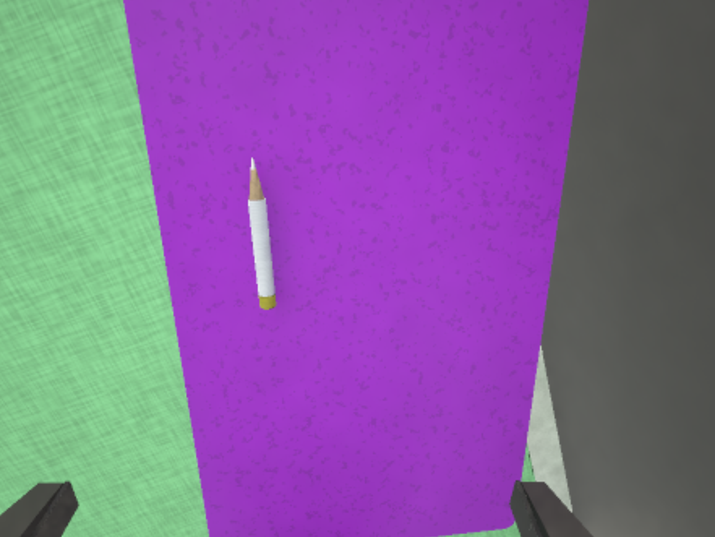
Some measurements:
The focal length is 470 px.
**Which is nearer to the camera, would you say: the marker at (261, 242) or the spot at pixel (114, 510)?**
Going with the marker at (261, 242).

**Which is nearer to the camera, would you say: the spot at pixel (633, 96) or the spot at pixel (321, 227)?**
Going with the spot at pixel (321, 227).

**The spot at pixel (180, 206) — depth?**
Approximately 0.309 m.

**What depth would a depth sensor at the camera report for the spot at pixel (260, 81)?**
It's roughly 0.292 m from the lens.

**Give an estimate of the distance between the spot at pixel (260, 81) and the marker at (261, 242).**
It's about 0.100 m.

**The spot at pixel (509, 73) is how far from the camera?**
Roughly 0.310 m from the viewpoint.

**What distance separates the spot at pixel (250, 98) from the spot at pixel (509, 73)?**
The distance is about 0.169 m.

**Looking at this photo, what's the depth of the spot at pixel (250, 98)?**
It's about 0.295 m away.

